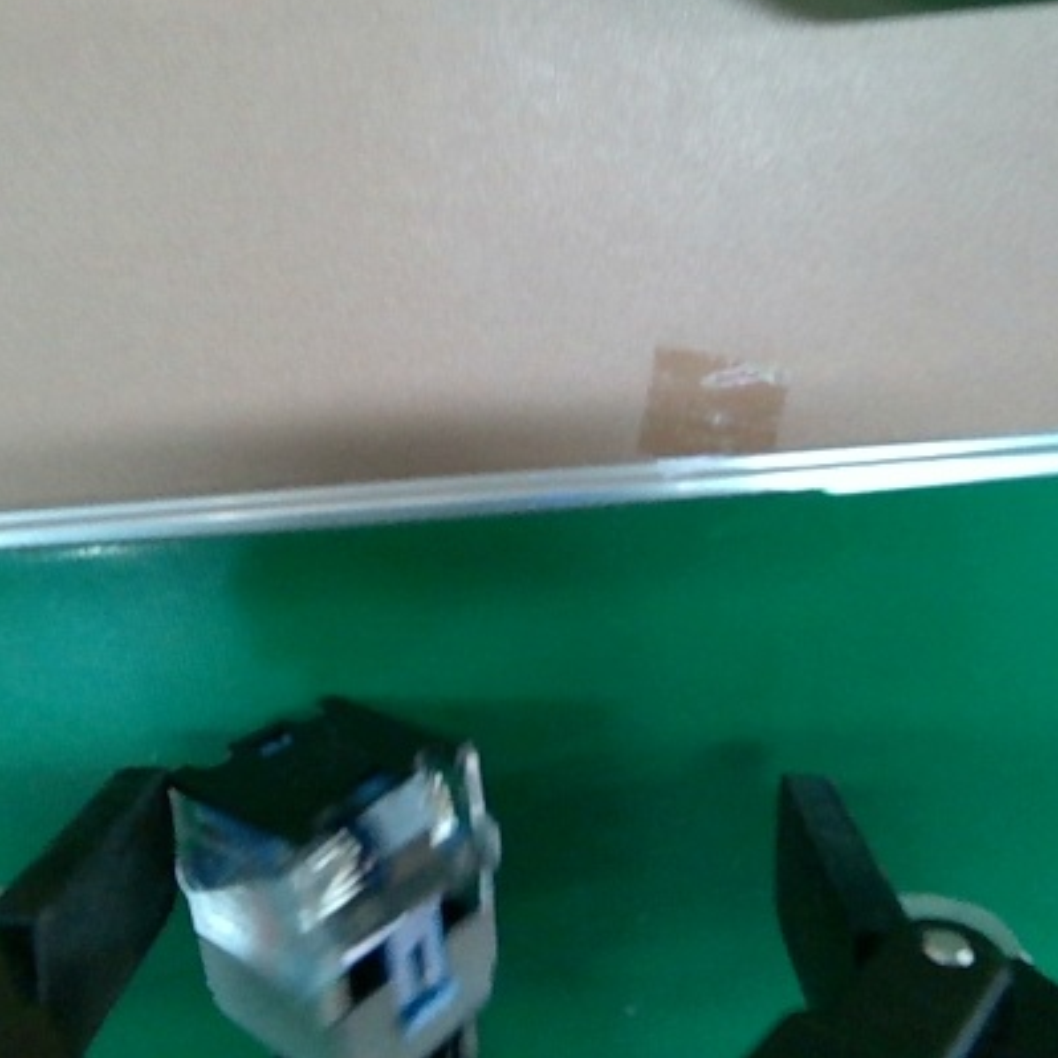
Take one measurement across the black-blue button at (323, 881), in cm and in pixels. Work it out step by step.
Physical span ≈ 4.5 cm
Opposite edges: (176, 881), (494, 881)
Apparent span = 494 - 176 = 318 px
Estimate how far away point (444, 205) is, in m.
0.216
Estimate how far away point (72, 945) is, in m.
0.118
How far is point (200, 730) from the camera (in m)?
0.157
